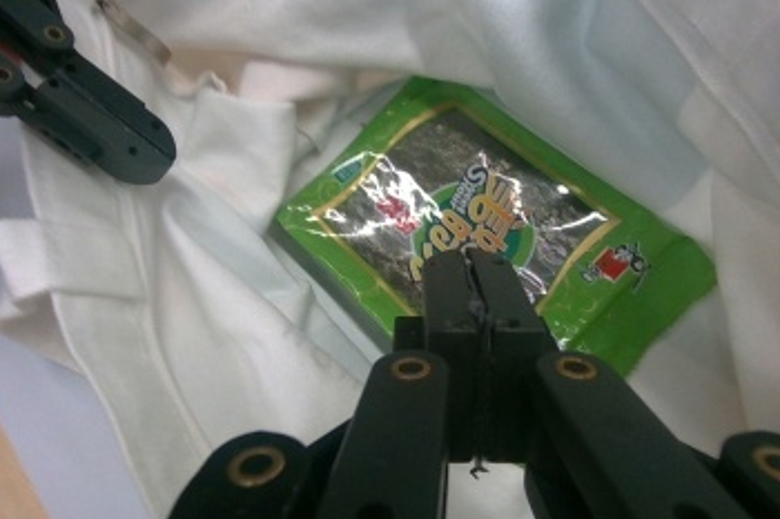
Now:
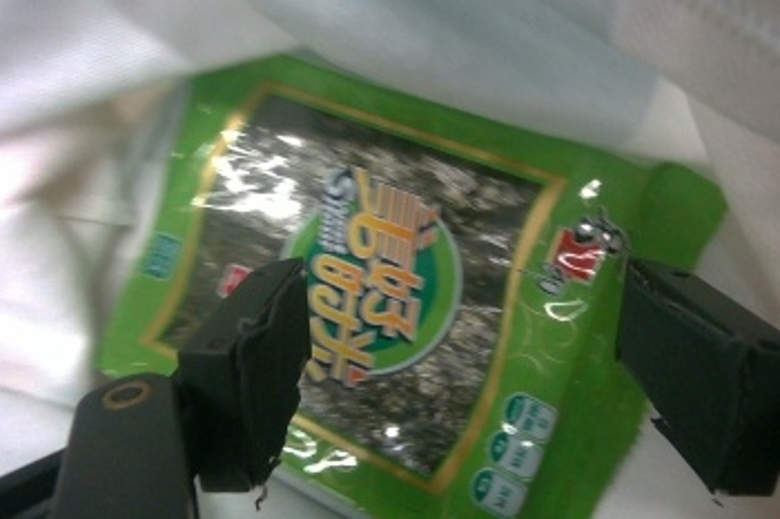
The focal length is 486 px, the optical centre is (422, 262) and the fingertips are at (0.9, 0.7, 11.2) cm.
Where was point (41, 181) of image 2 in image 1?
[306, 96]
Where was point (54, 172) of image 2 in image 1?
[314, 95]
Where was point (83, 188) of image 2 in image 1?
[312, 115]
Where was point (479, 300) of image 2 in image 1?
[540, 270]
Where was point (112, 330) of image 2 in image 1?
[291, 200]
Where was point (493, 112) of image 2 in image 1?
[591, 163]
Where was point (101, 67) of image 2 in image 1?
[378, 50]
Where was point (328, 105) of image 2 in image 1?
[487, 126]
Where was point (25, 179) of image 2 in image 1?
[300, 92]
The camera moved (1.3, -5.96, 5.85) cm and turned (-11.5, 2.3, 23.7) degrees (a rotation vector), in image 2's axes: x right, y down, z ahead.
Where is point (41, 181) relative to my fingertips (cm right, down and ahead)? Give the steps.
Match in image 1: (306, 96)
Lens distortion: small
Corrected for the turn = (306, 96) rotated by (11.5, -2.3, -23.7) degrees = (191, 51)
Disparity in x = 191 − 41 = 150 px
Pixels from centre = 191 − 422 = -231 px
Depth = (focal length × move right − pixels from centre × move ahead) / disparity = (486 × 1.3 − (-231) × 5.85) / 150 = (631.8 − (-1351.35)) / 150 = 1983.15 / 150 = 13.2 cm
Right of the camera ≈ -10.5 cm
Down from the camera ≈ -2.2 cm
Offset = (right, down, depth) − fingertips = (-10.5, -2.2, 13.2) − (0.9, 0.7, 11.2) = (-11.4, -2.9, 2.0) cm
Is that point where the fingertips would close? no
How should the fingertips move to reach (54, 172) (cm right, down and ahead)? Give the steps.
Match in image 1: (314, 95)
Lens distortion: small
Corrected for the turn = (314, 95) rotated by (11.5, -2.3, -23.7) degrees = (199, 46)
Disparity in x = 199 − 54 = 145 px
Pixels from centre = 199 − 422 = -223 px
Depth = (focal length × move right − pixels from centre × move ahead) / disparity = (486 × 1.3 − (-223) × 5.85) / 145 = (631.8 − (-1304.55)) / 145 = 1936.35 / 145 = 13.4 cm
Right of the camera = (x − centre x) × depth / focal length = (54 − 422) × 13.4 / 486 = -10.1 cm
Down from the camera = (y − centre y) × depth / focal length = (172 − 262) × 13.4 / 486 = -2.5 cm
Offset = (right, down, depth) − fingertips = (-10.1, -2.5, 13.4) − (0.9, 0.7, 11.2) = (-11.0, -3.2, 2.2) cm
Is that point where the fingertips would close? no
